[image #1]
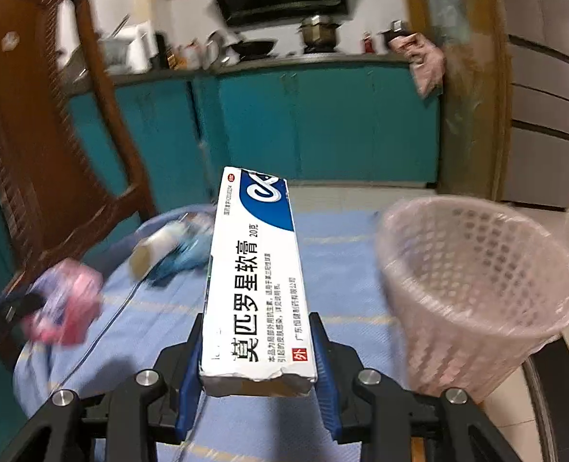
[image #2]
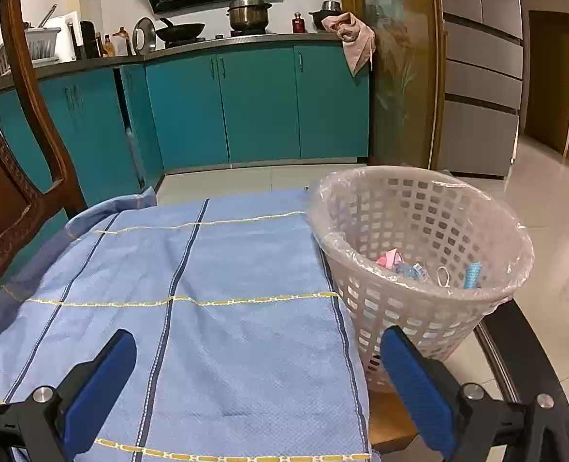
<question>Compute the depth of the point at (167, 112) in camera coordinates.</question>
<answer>Approximately 61.0 inches.</answer>
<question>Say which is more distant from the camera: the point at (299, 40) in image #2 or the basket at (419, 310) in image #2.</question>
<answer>The point at (299, 40) in image #2, by depth.</answer>
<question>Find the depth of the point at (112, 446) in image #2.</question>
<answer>Depth: 5.9 inches.</answer>
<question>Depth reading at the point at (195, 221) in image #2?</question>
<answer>The point at (195, 221) in image #2 sits about 16.7 inches away.</answer>
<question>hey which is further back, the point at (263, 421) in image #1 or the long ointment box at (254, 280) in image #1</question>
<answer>I'd go with the point at (263, 421) in image #1.</answer>
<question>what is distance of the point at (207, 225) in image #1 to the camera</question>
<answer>14.8 inches.</answer>
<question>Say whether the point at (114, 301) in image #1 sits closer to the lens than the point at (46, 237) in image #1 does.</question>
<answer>No.</answer>
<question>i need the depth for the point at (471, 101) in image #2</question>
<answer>Somewhere near 54.7 inches.</answer>
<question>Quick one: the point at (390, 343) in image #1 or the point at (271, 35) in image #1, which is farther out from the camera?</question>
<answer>The point at (271, 35) in image #1 is more distant.</answer>
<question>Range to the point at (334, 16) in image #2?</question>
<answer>Looks like 54.4 inches.</answer>
